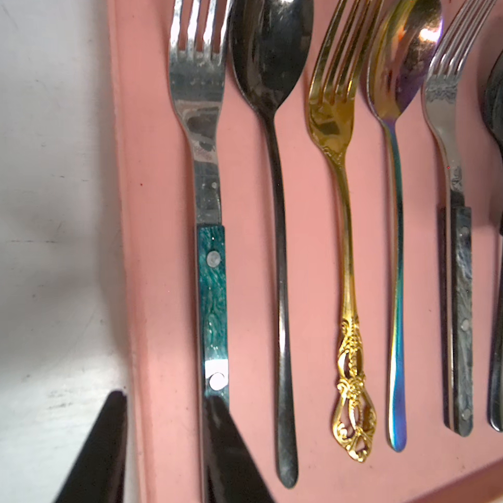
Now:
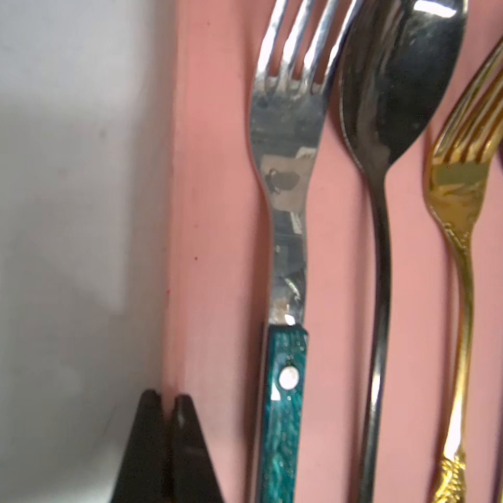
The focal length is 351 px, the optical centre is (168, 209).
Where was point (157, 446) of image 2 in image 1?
on the gripper
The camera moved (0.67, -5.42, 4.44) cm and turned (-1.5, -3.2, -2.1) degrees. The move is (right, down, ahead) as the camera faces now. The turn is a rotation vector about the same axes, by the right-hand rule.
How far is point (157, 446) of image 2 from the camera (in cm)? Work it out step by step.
In image 1: it moves with the camera, so can't triangulate
Depth ≈ 7.4 cm
